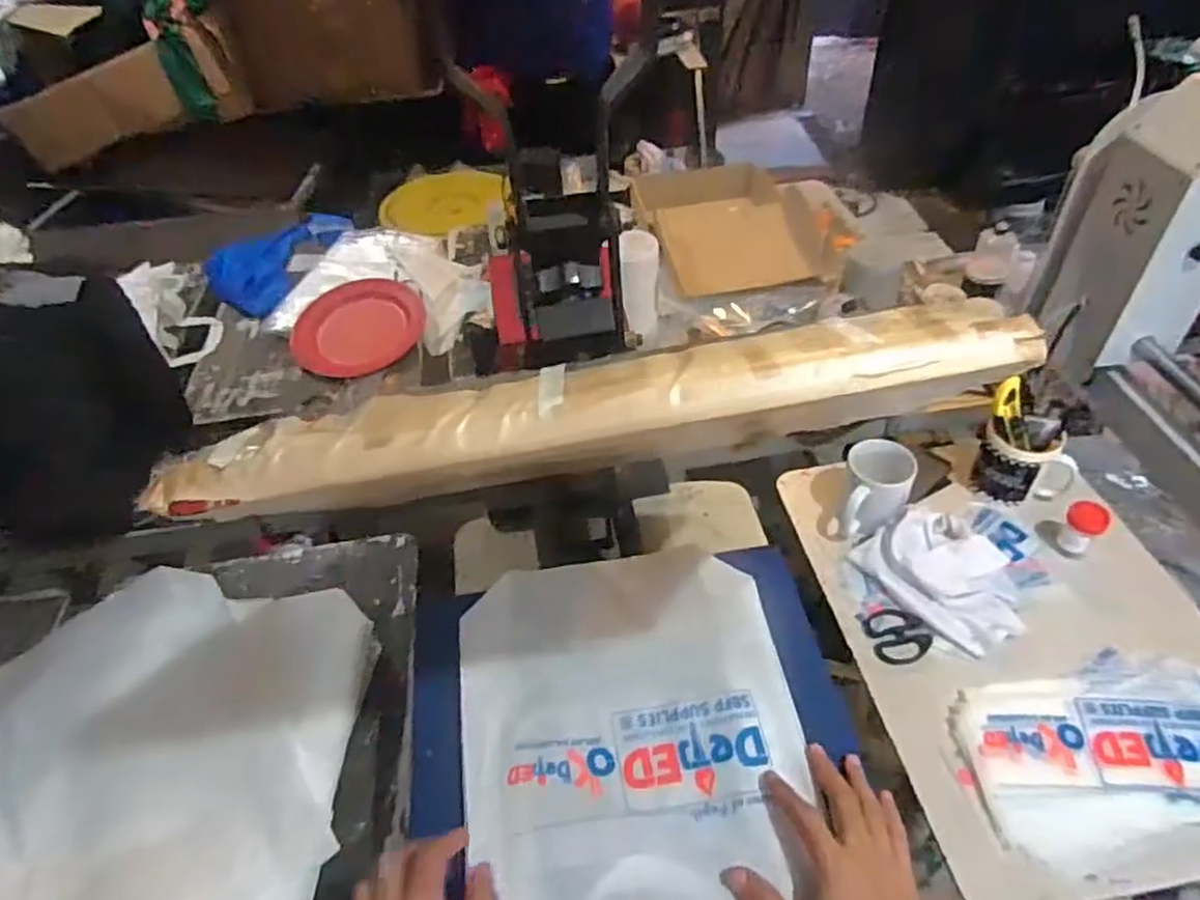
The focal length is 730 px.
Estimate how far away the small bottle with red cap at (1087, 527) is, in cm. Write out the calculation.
Endpoints: (1092, 500), (1072, 555)
Physical size ≈ 7.2 cm
Size in pixels = √((1092 − 1072)² + (555 − 500)²) = 59 px
Distance from the camera = focal length × physical size ÷ size in pixels = 730 × 7.2 ÷ 59 = 89.1 cm
